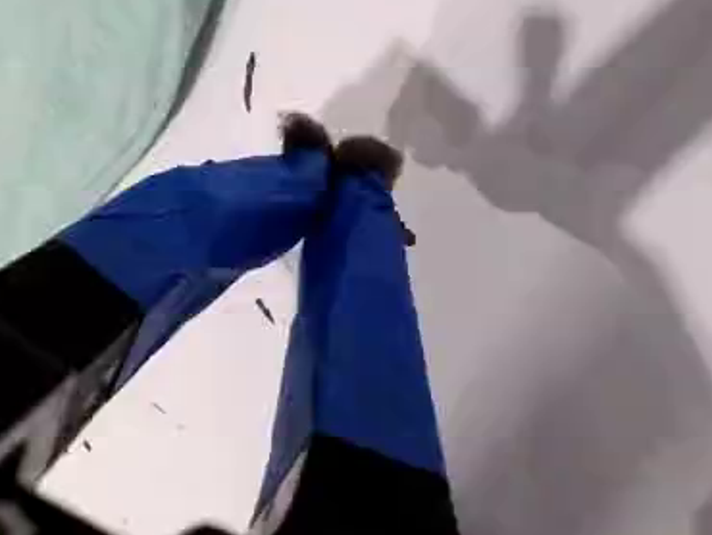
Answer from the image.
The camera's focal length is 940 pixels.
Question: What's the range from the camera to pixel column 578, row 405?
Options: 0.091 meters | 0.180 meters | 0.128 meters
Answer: 0.180 meters

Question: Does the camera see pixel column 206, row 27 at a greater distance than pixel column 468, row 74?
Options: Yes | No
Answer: Yes

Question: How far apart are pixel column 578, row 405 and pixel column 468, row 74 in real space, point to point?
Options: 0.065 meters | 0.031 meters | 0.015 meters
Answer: 0.065 meters

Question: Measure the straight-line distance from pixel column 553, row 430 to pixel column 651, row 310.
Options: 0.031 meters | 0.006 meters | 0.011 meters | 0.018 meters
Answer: 0.031 meters

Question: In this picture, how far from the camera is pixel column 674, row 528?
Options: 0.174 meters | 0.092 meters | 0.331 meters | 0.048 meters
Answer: 0.174 meters

